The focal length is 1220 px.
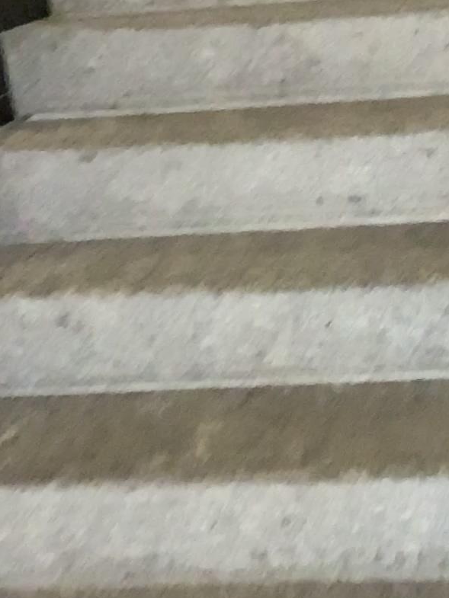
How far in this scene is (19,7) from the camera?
92.0 inches

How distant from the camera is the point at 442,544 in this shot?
57.1 inches

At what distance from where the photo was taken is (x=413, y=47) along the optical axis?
2.19 metres

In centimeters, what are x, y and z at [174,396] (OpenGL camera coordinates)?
(-7, -14, -170)

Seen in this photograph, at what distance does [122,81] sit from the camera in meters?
2.28

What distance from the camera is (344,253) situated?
179cm

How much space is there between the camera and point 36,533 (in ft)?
5.09

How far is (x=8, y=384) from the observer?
5.94 feet

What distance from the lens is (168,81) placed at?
2.25m

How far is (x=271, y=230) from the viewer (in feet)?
6.41
